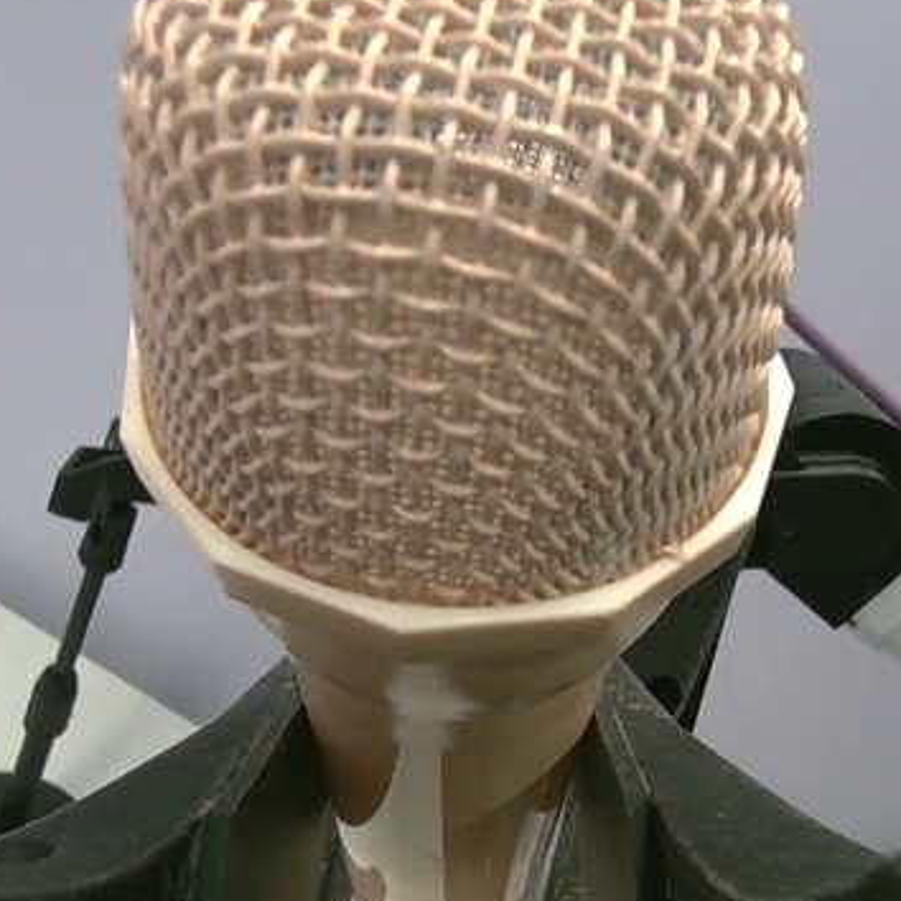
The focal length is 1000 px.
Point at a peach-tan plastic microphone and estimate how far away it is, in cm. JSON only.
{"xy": [461, 174], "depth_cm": 5.8}
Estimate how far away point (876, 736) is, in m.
0.734
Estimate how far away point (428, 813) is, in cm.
11.2
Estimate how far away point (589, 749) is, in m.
0.118
